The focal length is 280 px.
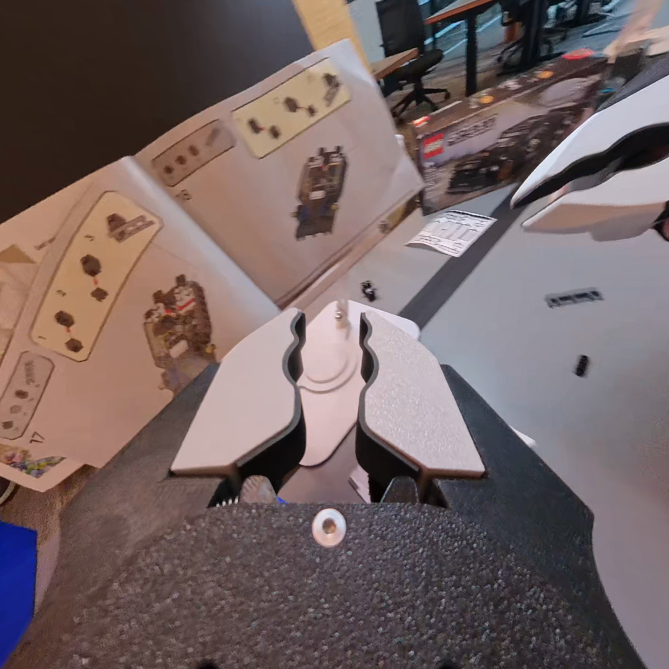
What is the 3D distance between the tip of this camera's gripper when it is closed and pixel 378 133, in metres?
0.18

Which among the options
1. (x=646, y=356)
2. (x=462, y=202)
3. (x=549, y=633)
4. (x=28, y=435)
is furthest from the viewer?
(x=462, y=202)

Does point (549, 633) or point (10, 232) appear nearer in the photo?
point (549, 633)

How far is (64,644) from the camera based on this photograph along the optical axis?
0.04 meters

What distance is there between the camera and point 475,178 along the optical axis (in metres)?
0.49

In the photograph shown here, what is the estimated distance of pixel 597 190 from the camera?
14.5 cm

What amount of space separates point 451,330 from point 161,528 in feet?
1.16

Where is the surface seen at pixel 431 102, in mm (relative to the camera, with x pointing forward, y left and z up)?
(3228, -1112, 2671)

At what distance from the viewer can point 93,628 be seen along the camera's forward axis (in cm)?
3.8

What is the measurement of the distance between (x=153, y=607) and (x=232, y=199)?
0.20 meters

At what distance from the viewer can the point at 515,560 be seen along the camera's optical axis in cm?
4.5

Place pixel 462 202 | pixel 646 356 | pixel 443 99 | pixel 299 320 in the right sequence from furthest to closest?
pixel 443 99, pixel 462 202, pixel 646 356, pixel 299 320

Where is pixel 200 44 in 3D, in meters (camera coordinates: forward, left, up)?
(0.175, 0.083, 0.181)

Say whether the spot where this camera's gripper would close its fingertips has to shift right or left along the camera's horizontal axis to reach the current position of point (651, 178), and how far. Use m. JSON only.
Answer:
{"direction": "right", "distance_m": 0.154}

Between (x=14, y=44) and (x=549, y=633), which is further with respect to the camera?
(x=14, y=44)

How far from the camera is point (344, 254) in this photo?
9.30 inches

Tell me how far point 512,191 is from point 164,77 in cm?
53.9

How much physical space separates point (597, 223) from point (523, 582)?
18.0cm

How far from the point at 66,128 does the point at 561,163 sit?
27.1 centimetres

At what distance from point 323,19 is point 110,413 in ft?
1.05

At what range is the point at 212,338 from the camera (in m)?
0.17

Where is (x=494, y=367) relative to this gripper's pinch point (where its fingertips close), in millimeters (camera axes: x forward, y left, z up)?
(159, -174, -45)

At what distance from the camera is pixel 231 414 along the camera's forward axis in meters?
0.07

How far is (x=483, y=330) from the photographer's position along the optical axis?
1.106 feet

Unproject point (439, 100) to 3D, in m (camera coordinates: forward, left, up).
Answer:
(3.282, -1.228, 2.740)

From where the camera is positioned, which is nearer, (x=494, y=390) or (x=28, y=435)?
(x=28, y=435)

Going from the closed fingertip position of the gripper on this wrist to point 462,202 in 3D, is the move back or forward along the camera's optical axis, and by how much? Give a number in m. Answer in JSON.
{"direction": "forward", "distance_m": 0.384}
